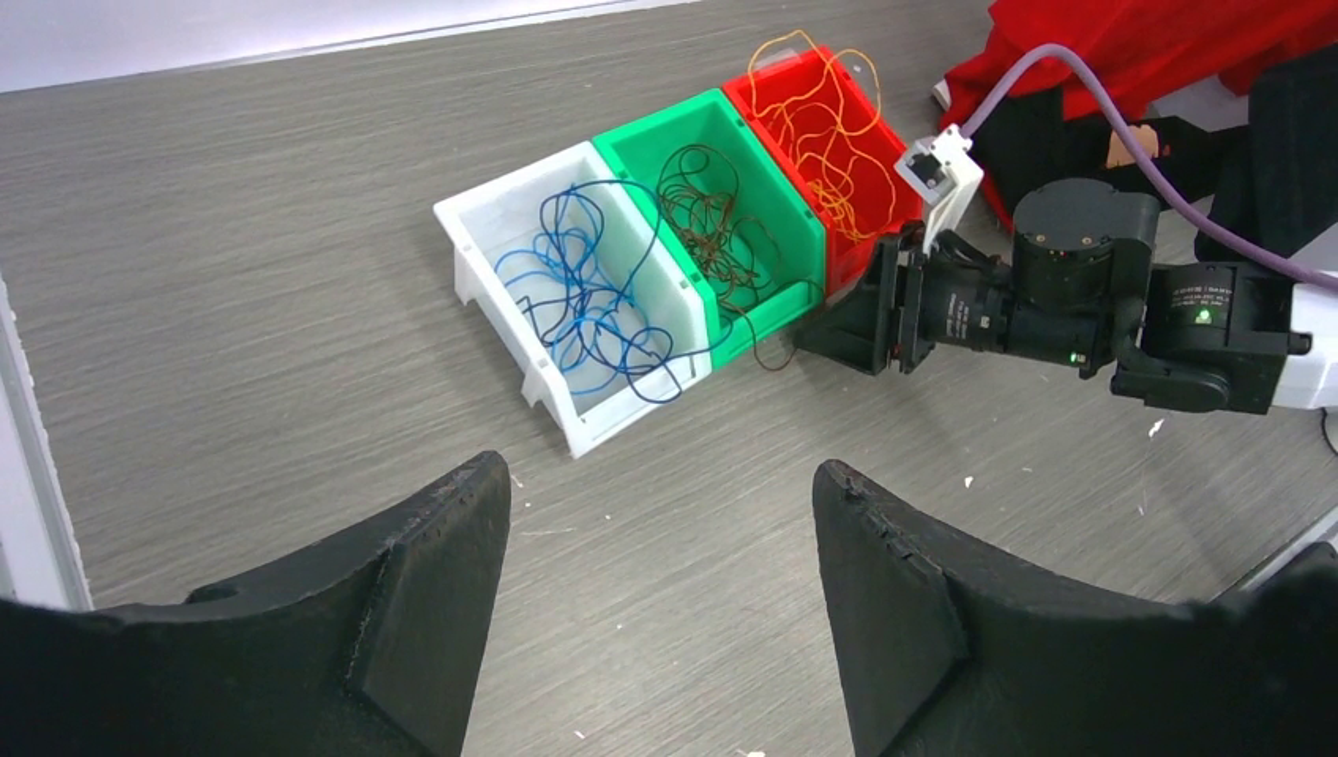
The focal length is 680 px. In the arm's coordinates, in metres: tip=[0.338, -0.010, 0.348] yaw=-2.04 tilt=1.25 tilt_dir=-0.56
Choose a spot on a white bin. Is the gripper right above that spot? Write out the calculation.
White bin: pixel (489, 213)
Going straight down, the gripper lands at: (534, 582)
Error right in the image ≈ -0.050 m
Error up in the image ≈ 0.230 m
Image right, in the arm's axes = (cos(yaw), sin(yaw)) = (cos(-2.04), sin(-2.04)) = (-0.452, -0.892)
Image up, in the arm's axes = (-sin(yaw), cos(yaw)) = (0.892, -0.452)
Move = error right · image right + error up · image up = -0.050 · (-0.452, -0.892) + 0.230 · (0.892, -0.452) = (0.228, -0.059) m
Goal = tip + move = (0.338, -0.010) + (0.228, -0.059) = (0.566, -0.069) m
Length of the move = √(0.228² + (-0.059)²) = 0.236 m
Lined up (within 0.02 m)? 0.236 ≥ 0.02, so no
